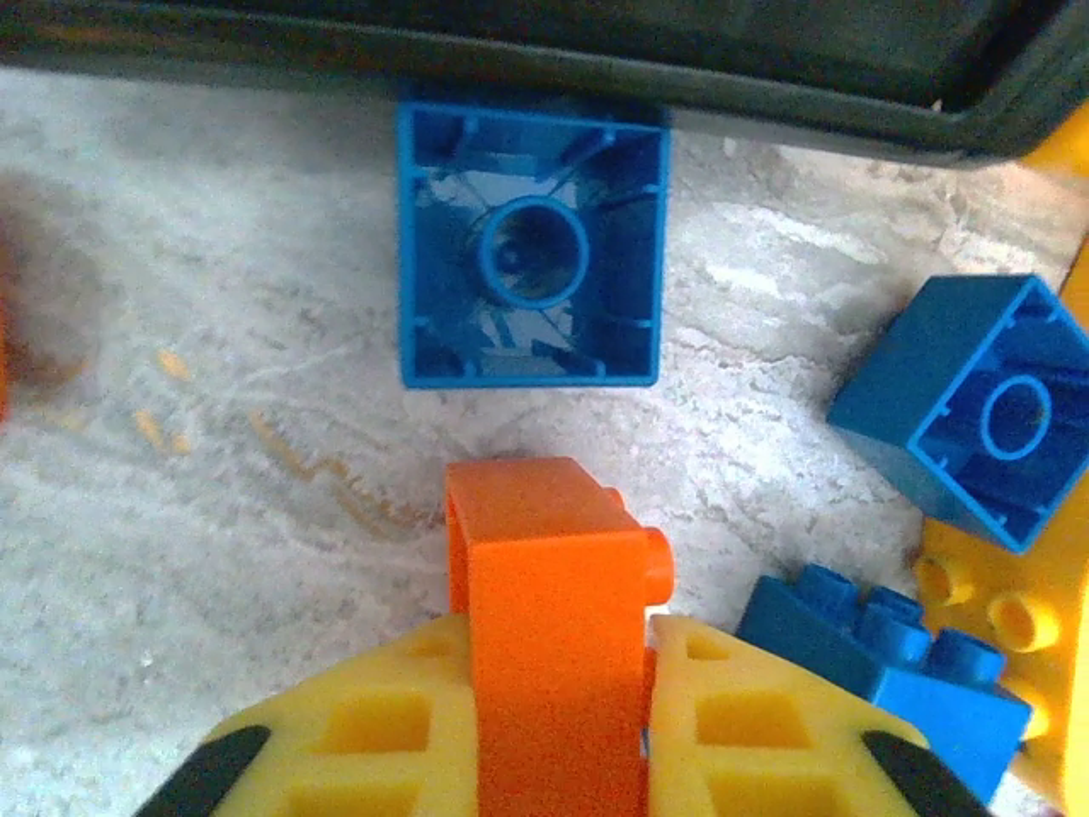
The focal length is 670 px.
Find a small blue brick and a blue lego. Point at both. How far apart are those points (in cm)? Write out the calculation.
Small blue brick: at (535, 203), depth ≈ 7.8 cm
Blue lego: at (965, 407), depth ≈ 10.1 cm
Offset in the image plane ≈ 7.0 cm
Depth offset = 10.1 - 7.8 = 2.3 cm
Straight-line distance = √(offset in the image plane² + depth offset²) = √(7.0² + 2.3²) = 7.4 cm
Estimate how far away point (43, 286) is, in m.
0.08
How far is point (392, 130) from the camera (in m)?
0.09
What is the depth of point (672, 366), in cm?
10.9
